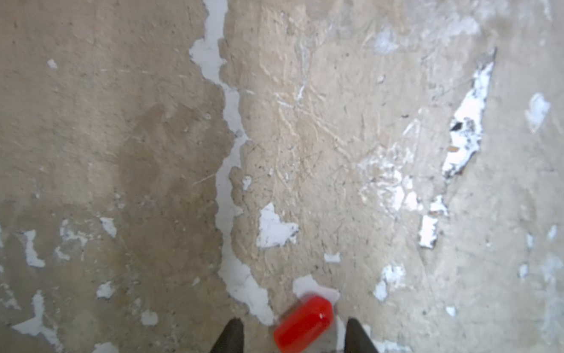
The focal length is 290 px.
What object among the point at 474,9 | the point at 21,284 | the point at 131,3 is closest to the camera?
the point at 474,9

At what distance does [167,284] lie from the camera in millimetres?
119

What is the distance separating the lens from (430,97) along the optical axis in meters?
0.10

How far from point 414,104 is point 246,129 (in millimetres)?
60

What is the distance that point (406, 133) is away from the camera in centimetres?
9.7

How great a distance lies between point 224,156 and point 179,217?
0.097 feet

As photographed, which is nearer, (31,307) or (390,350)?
(390,350)

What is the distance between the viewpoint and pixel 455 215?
9.6 centimetres

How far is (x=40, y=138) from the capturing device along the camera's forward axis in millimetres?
124

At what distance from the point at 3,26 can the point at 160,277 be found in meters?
0.12

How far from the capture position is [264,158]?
0.351 ft

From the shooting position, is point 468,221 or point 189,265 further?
point 189,265

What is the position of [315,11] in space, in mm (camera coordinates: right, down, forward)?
(12, -54, 99)

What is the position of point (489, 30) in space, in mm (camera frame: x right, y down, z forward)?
(67, -44, 90)

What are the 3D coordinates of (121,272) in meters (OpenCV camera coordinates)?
(-0.066, 0.037, 0.122)

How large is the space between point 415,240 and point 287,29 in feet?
0.27

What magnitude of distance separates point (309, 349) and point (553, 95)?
0.387 feet

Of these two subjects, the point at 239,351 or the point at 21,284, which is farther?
the point at 21,284

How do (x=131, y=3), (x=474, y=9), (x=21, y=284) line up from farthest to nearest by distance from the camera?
(x=21, y=284)
(x=131, y=3)
(x=474, y=9)

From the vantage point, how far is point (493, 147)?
92 millimetres

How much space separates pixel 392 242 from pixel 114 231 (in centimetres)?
11.0

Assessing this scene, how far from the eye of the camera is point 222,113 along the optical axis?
0.356 feet

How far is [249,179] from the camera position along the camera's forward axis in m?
0.11
